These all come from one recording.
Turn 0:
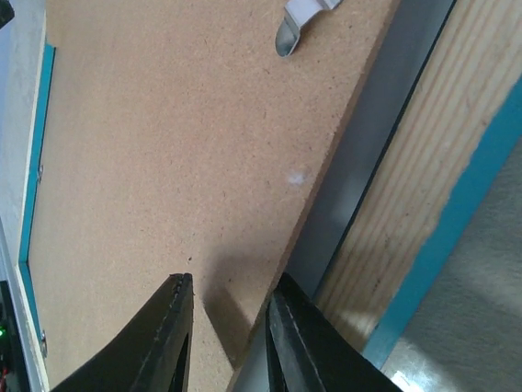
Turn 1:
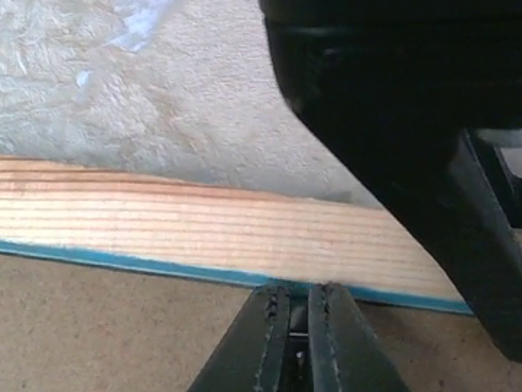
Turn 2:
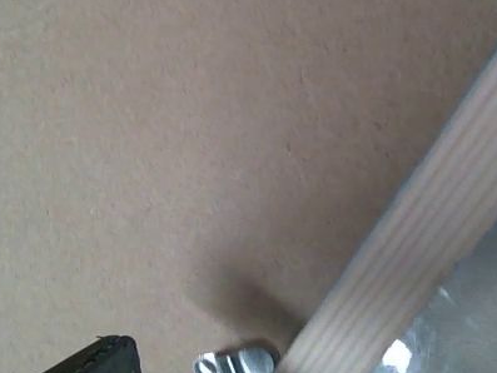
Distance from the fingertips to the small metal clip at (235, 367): 3.4 cm.
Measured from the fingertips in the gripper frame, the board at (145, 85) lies 4.2 cm to the left, 4.4 cm up and 4.3 cm forward.
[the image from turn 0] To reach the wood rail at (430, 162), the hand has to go right.
